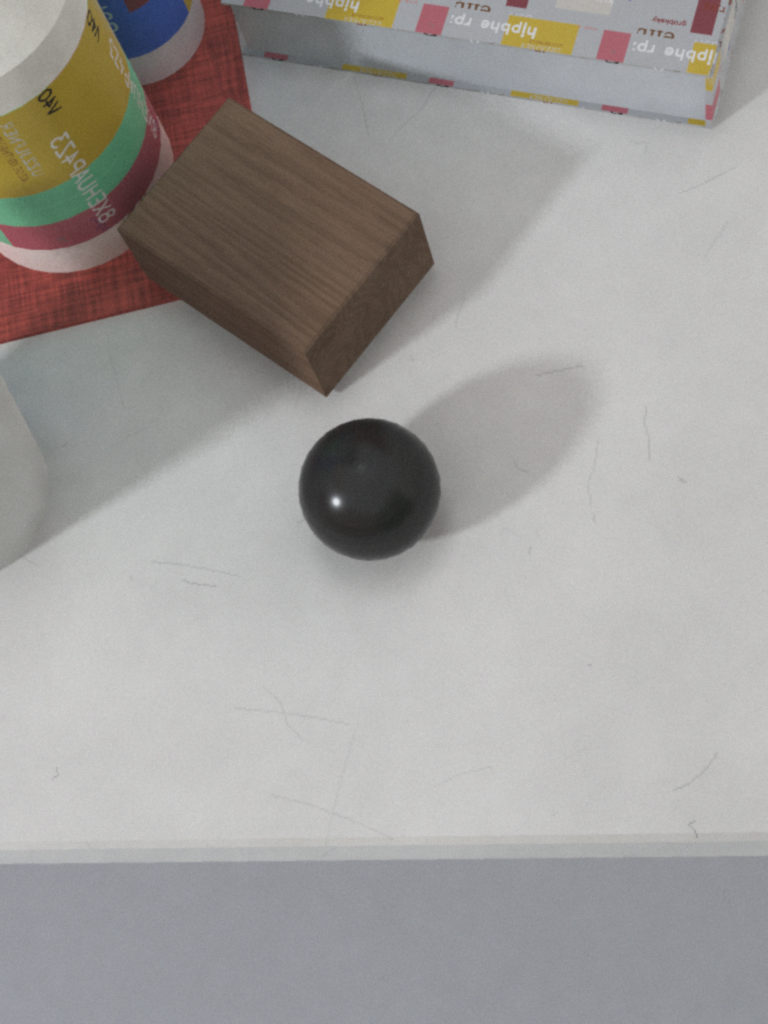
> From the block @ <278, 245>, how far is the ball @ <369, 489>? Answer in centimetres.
About 8.3 cm
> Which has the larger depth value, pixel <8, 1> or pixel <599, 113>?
Pixel <599, 113>
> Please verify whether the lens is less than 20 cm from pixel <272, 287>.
No
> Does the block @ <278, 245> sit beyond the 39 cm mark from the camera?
Yes
